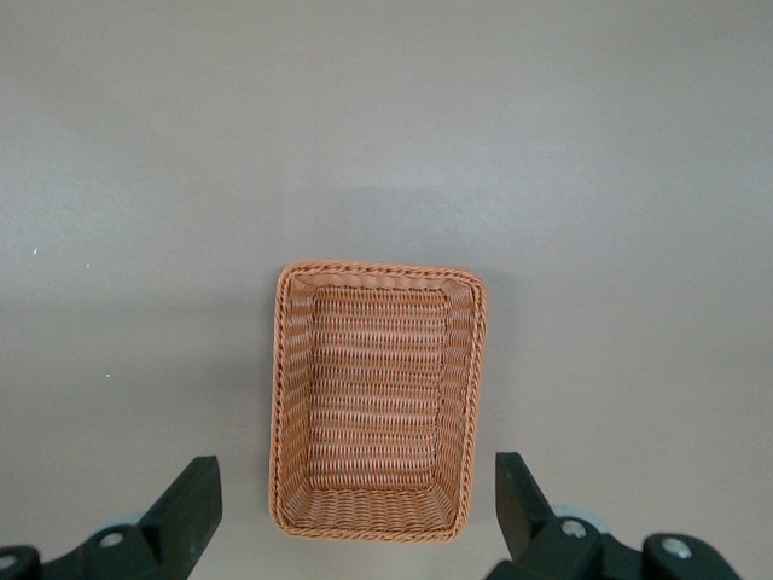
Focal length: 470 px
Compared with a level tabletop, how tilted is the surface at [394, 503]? 71°
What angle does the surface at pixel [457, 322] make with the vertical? 25°
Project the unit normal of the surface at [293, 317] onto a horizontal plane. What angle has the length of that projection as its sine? 63°
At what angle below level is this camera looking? 84°
